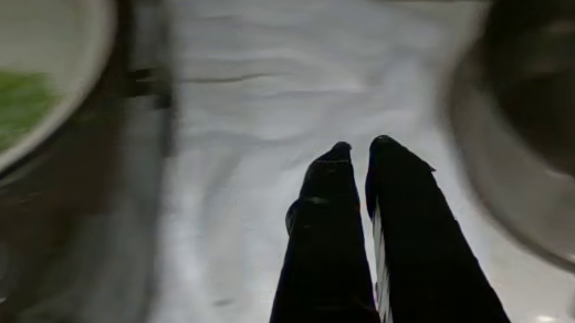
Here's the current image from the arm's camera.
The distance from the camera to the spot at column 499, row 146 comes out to 19.0 in.
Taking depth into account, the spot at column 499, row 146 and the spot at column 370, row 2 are 8.5 in apart.
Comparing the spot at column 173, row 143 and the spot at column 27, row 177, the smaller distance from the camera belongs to the spot at column 27, row 177.
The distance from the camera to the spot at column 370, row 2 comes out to 25.2 in.
